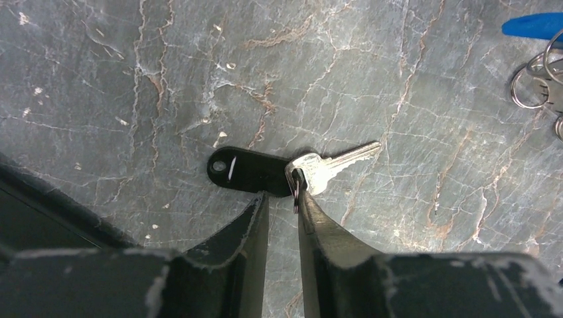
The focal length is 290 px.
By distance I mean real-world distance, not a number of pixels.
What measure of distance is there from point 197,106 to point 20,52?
6.7 centimetres

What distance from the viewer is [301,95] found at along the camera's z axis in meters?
0.135

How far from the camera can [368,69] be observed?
0.446 feet

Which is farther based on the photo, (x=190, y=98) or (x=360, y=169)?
(x=360, y=169)

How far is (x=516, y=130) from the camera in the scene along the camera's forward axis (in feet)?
0.541

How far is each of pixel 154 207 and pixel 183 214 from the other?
1.4 centimetres

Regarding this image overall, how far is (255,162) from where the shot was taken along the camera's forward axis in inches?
5.60

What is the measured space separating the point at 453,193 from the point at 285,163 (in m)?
0.108

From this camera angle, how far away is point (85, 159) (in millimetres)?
129

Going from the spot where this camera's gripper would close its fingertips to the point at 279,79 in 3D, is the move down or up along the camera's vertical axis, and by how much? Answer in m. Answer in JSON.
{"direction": "up", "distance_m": 0.055}

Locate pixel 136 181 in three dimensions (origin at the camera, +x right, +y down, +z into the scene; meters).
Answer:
(-0.071, 0.011, 0.137)

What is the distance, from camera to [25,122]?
0.119 meters

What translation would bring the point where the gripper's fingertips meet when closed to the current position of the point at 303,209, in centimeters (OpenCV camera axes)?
(0.9, 0.1, -3.5)

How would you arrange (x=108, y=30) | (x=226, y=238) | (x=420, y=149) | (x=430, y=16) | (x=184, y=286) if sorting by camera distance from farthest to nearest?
(x=420, y=149) > (x=430, y=16) > (x=108, y=30) > (x=226, y=238) > (x=184, y=286)

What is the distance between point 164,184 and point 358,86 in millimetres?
105

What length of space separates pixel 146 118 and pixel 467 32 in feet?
0.513

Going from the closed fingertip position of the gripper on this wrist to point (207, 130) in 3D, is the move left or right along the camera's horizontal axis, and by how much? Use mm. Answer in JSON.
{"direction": "left", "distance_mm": 35}

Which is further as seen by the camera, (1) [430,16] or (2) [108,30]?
(1) [430,16]

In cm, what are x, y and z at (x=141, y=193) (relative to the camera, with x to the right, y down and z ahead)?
(-7.0, 1.7, 13.9)

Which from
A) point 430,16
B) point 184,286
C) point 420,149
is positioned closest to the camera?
point 184,286

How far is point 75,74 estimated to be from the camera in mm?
115

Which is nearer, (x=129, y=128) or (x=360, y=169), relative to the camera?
(x=129, y=128)

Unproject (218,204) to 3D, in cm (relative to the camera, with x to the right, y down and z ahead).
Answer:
(-3.5, 2.3, 14.9)

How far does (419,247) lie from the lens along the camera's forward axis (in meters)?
0.186

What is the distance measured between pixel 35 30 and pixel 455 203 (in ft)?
0.739

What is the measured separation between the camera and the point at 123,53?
11.6 centimetres

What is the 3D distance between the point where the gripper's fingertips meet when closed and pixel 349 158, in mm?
40
